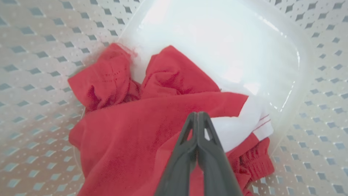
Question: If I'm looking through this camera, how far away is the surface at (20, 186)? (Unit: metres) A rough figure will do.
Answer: 0.14 m.

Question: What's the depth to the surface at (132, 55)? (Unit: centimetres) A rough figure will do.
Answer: 19 cm.

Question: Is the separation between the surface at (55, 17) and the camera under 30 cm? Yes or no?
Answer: Yes.

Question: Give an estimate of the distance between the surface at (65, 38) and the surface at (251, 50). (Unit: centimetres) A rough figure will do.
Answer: 17 cm.

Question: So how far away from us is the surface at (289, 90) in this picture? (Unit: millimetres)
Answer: 160 mm.

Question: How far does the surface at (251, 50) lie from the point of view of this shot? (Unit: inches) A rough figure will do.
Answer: 7 in.

